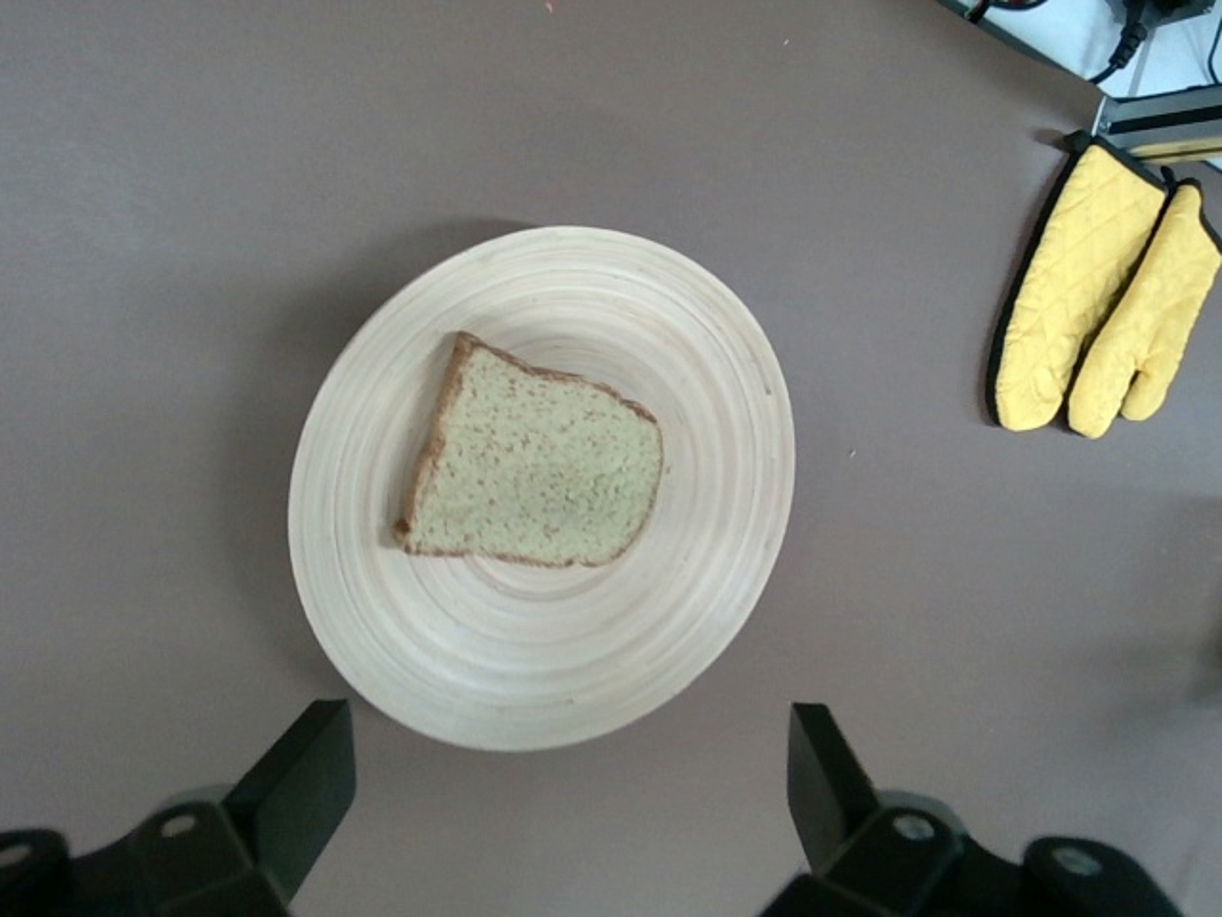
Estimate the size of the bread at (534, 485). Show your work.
Actual size: about 11.0 cm
Opposite edges: (509, 561), (570, 376)
Size in pixels = sqrt((570 - 509)^2 + (561 - 376)^2) = 195 px
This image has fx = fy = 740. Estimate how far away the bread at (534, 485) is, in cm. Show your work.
Depth = focal length * actual size / size in pixels = 740 * 11.0 / 195 = 41.7 cm
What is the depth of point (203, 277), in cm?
34.7
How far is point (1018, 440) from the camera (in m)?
0.644
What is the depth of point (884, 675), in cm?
63.9
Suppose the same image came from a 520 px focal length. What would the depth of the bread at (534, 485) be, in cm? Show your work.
Depth = focal length * actual size / size in pixels = 520 * 11.0 / 195 = 29.3 cm
